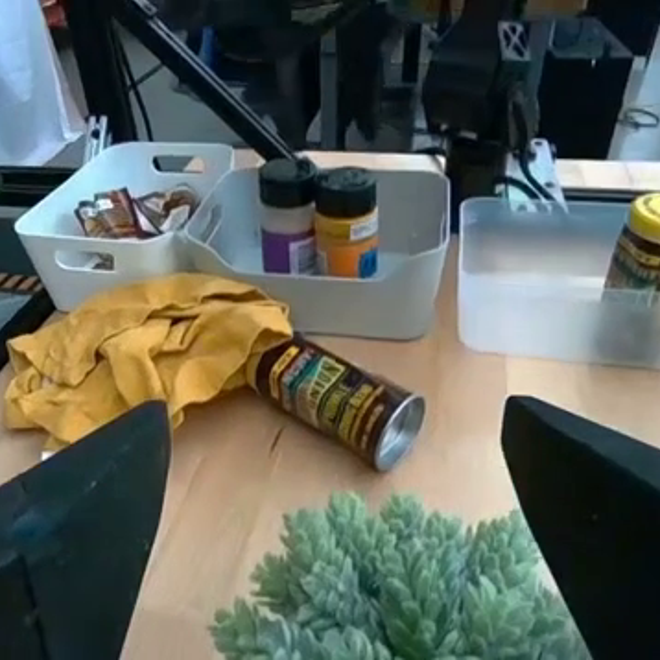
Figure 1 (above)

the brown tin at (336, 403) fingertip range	10 inches.
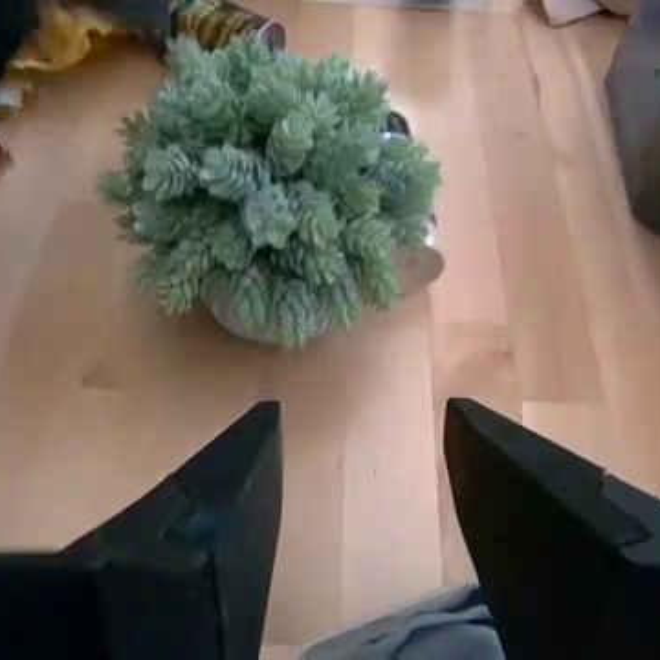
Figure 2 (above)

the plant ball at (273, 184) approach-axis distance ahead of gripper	6 inches.
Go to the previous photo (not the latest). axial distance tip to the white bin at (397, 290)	12 inches.
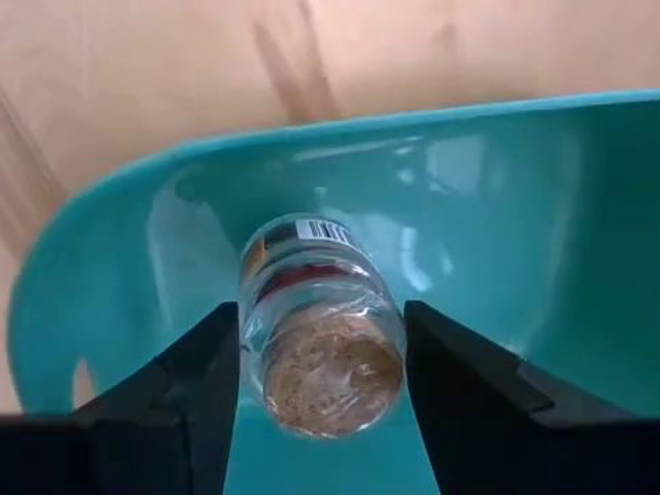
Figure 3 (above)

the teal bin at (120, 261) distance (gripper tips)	3 inches.
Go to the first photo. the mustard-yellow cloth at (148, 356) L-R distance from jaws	4 inches left.
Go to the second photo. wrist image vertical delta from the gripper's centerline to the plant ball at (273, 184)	1 inch up.
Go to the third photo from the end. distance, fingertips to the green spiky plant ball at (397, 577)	3 inches.
